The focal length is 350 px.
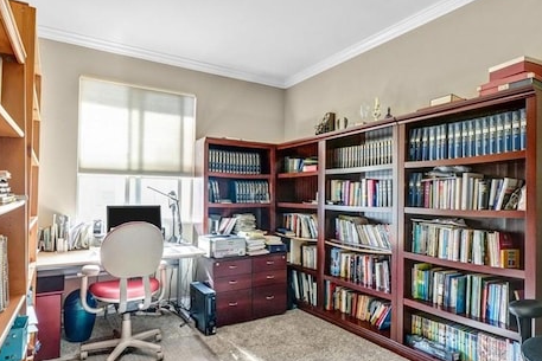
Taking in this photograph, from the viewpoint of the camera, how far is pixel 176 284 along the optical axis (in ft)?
12.0

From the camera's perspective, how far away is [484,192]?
2226 mm

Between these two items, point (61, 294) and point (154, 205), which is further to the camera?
point (154, 205)

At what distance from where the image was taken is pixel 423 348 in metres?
2.40

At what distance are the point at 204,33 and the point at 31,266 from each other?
92.4 inches

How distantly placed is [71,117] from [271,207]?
7.04 feet

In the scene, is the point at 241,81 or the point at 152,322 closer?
the point at 152,322

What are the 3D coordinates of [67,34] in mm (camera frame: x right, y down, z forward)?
(-1841, -1306, 3204)

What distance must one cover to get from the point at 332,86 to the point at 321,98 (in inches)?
7.7

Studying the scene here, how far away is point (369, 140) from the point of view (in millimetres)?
3224

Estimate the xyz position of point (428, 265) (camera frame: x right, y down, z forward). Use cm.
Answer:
(119, 65, 262)

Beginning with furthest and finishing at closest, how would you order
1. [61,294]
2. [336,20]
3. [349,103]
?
1. [349,103]
2. [336,20]
3. [61,294]

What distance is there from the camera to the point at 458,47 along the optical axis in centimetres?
269

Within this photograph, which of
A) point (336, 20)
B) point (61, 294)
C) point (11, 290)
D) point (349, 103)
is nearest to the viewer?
point (11, 290)

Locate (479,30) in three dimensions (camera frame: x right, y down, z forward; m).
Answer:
(1.47, -1.06, 2.56)

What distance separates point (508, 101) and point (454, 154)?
446 millimetres

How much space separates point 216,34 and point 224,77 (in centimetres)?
85

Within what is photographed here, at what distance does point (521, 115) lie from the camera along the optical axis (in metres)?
2.08

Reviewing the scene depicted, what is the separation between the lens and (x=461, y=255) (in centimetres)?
229

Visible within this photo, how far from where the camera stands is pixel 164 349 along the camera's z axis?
2.57m

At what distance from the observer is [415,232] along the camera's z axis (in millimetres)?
2621

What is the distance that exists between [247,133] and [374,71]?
1612 mm

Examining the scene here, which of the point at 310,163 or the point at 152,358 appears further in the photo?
the point at 310,163
